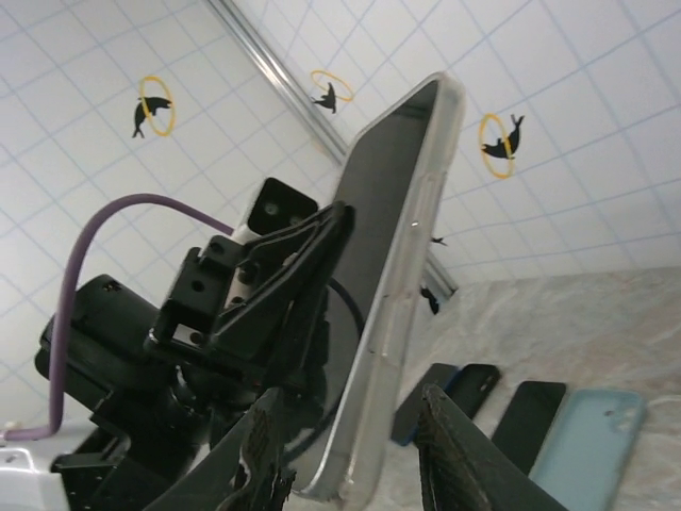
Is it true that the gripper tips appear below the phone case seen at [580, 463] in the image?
No.
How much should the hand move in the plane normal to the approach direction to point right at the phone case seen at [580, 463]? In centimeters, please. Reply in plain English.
Aligning the claw with the phone case seen at [580, 463] in gripper coordinates takes 22.0 centimeters right and 27.6 centimeters down.
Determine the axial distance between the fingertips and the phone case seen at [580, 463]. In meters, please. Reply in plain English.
Counting only the direction the gripper points, the phone case seen at [580, 463] is ahead of the jaw tips by 0.199 meters.
